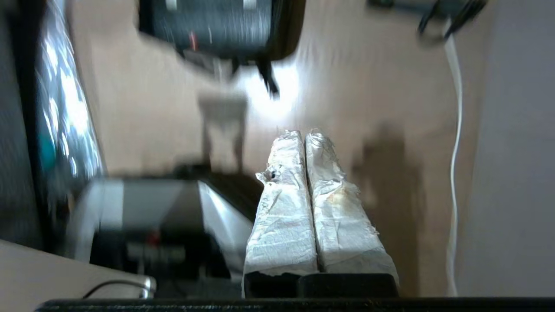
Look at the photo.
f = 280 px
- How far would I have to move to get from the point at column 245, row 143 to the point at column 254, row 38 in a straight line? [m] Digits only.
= 0.291
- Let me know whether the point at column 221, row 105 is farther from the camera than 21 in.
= Yes.
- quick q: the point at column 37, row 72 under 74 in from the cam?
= Yes.
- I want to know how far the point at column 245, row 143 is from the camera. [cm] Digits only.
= 77.2
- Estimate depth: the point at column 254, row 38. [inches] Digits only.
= 22.4
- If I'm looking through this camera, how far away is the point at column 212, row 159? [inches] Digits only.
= 31.2
